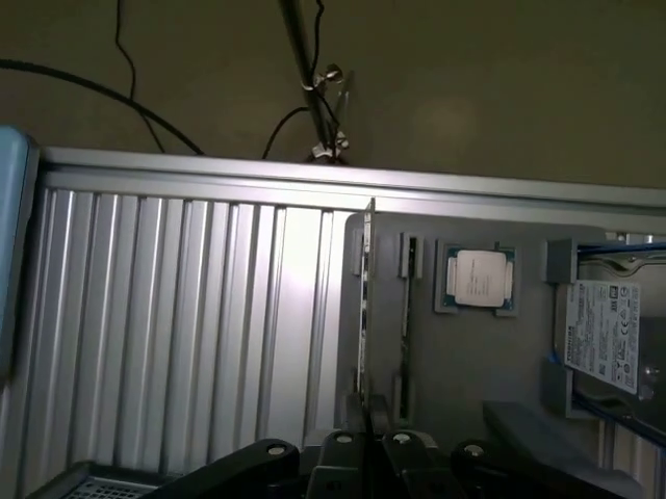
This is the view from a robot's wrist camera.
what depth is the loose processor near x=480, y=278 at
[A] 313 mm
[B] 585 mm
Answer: [A]
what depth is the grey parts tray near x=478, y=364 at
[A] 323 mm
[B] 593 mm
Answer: [A]
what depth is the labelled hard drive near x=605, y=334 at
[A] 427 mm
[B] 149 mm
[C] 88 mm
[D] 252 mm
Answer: [D]
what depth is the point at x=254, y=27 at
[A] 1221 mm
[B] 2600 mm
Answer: [A]
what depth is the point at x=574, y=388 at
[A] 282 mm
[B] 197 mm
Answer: [A]
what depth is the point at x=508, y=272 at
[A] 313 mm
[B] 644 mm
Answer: [A]
